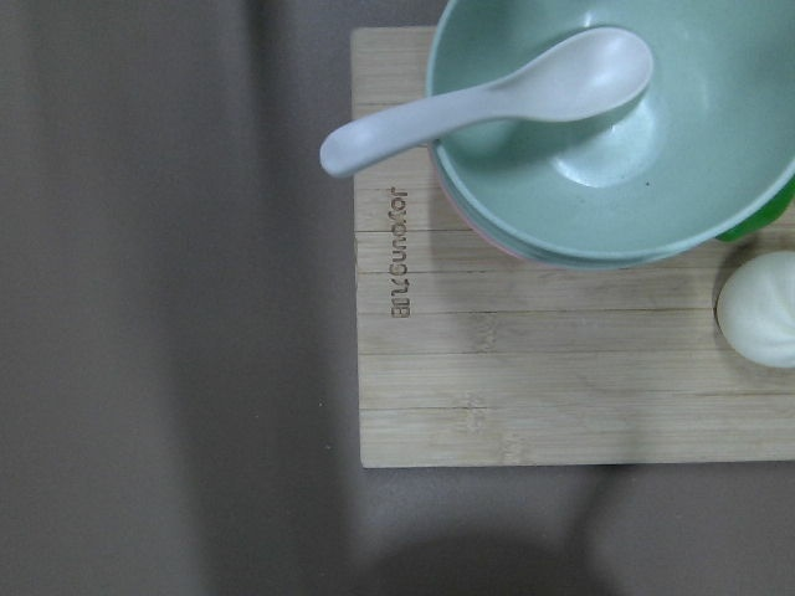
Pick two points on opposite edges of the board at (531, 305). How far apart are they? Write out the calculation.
Physical span ≈ 19.6 cm
Opposite edges: (357, 308), (713, 303)
Span in pixels = √((713 − 357)² + (308 − 303)²) = 356 px
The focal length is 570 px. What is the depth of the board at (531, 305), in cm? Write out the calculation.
Depth = focal length × physical span ÷ span in pixels = 570 × 19.6 ÷ 356 = 31.4 cm
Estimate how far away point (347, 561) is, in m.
0.333
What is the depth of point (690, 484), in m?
0.325
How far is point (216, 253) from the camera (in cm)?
32.5
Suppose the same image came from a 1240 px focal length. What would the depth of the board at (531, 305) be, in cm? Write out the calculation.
Depth = focal length × physical span ÷ span in pixels = 1240 × 19.6 ÷ 356 = 68.3 cm
